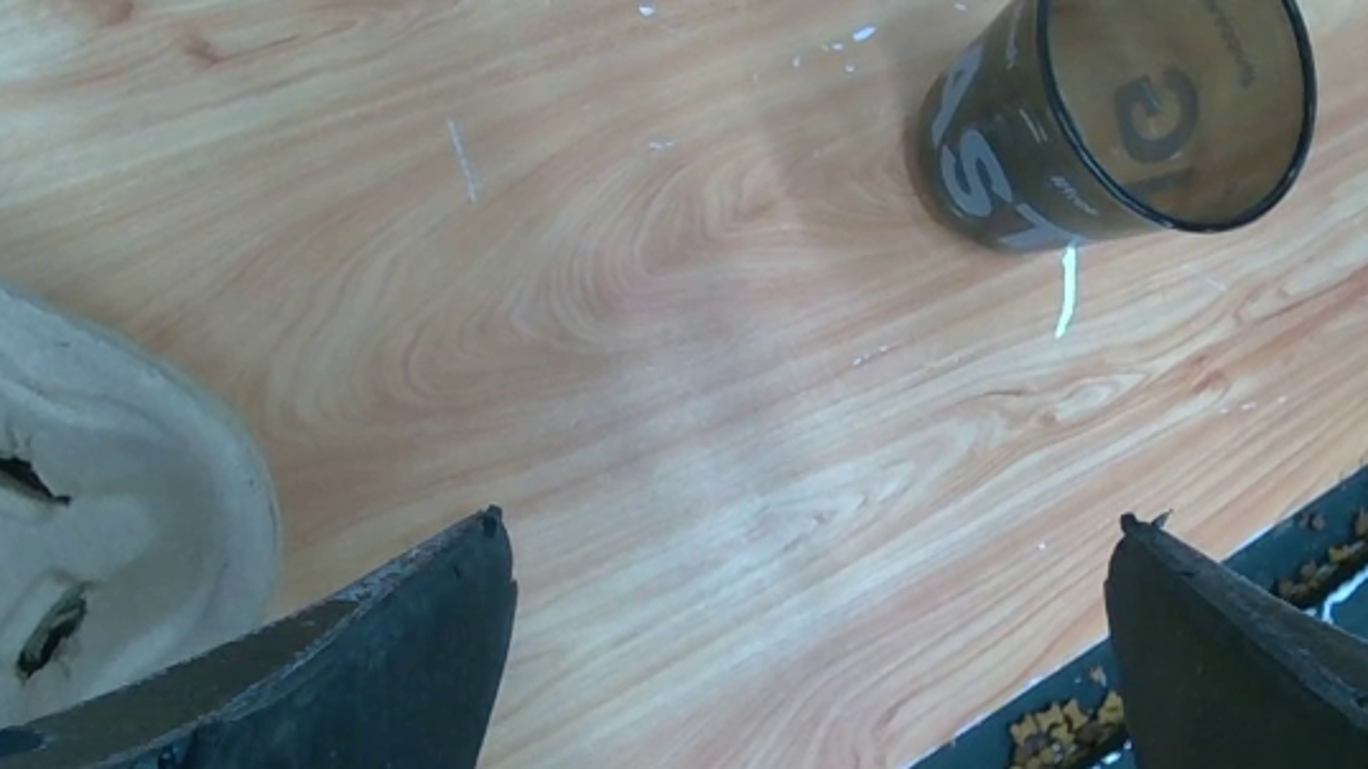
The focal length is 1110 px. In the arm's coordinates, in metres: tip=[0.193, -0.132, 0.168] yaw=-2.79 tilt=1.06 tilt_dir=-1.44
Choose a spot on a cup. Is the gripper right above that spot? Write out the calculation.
Cup: pixel (1119, 115)
Going straight down, the gripper lands at: (583, 539)
Gap right in the picture ≈ 0.159 m
Gap up in the picture ≈ 0.137 m
Picture right, in the arm's axes = (cos(yaw), sin(yaw)) = (cos(-2.79), sin(-2.79)) = (-0.939, -0.344)
Picture up, in the arm's axes = (-sin(yaw), cos(yaw)) = (0.344, -0.939)
Move = gap right × picture right + gap up × picture up = 0.159 × (-0.939, -0.344) + 0.137 × (0.344, -0.939) = (-0.102, -0.183) m
Target = tip + move = (0.193, -0.132) + (-0.102, -0.183) = (0.091, -0.315) m
Distance to move = √((-0.102)² + (-0.183)²) = 0.210 m
Lined up (within 0.02 m)? 0.210 ≥ 0.02, so no
